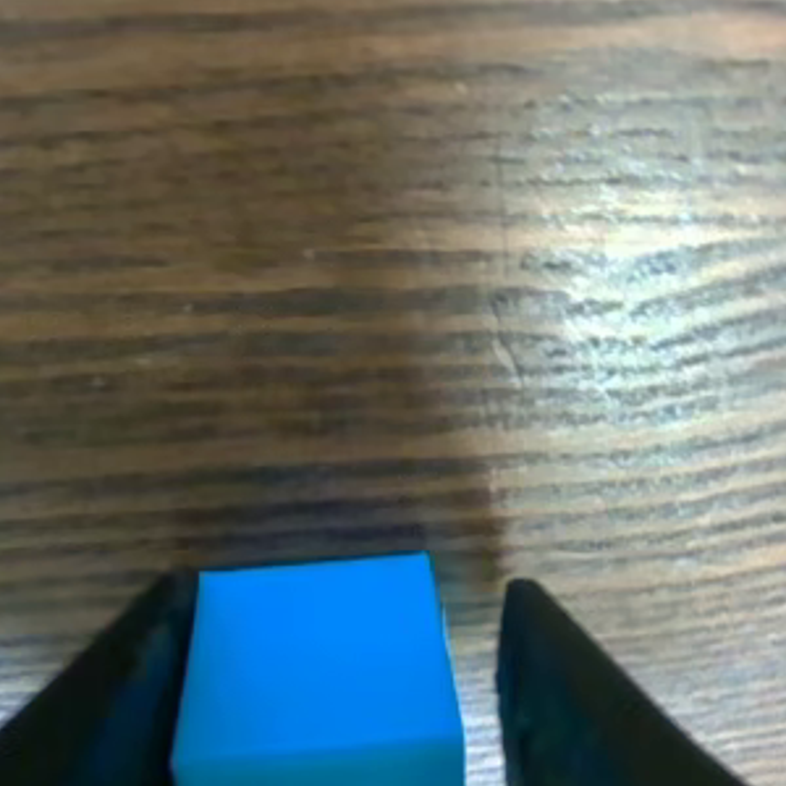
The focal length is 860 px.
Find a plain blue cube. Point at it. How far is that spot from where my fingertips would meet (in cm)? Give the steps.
Where the fingertips would meet: pixel (355, 623), depth: about 9.9 cm
Plain blue cube: pixel (318, 727), depth: about 7.5 cm
Forward = object depth - fingertip depth = 7.5 - 9.9 = -2.4 cm
Right of the fingertips: about -0.3 cm
Down from the fingertips: about 0.2 cm
Straight-line distance = sqrt(forward^2 + right^2 + down^2) = sqrt((-2.4)^2 + (-0.3)^2 + 0.2^2) = 2.4 cm
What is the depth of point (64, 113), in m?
0.075
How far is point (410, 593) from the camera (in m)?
0.091
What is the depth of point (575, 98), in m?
0.078
